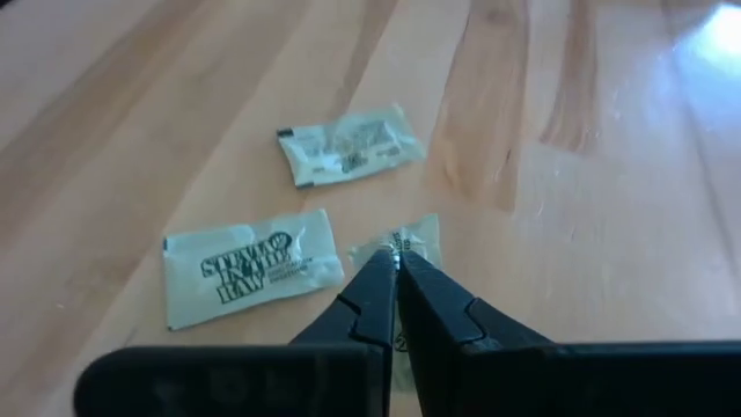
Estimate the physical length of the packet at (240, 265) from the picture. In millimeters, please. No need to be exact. The physical length of the packet at (240, 265) comes to roughly 61 millimeters.
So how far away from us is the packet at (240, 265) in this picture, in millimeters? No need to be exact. Relative to the camera, the packet at (240, 265) sits at a depth of 137 millimeters.
